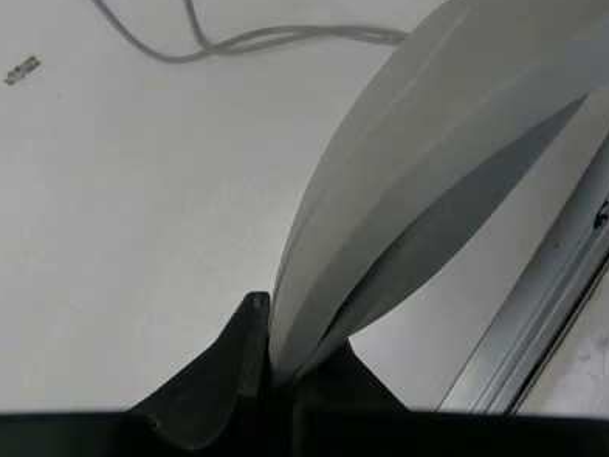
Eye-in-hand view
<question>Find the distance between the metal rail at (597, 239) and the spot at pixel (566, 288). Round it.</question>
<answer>around 4 cm</answer>
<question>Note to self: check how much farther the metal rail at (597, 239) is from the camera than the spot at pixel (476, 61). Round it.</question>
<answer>around 30 cm</answer>
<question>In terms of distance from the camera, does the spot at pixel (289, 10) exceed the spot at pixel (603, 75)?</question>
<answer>yes</answer>
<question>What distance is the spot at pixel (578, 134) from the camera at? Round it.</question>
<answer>around 39 cm</answer>
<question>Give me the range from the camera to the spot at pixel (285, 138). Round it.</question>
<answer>around 42 cm</answer>
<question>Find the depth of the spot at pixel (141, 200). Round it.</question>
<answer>around 44 cm</answer>
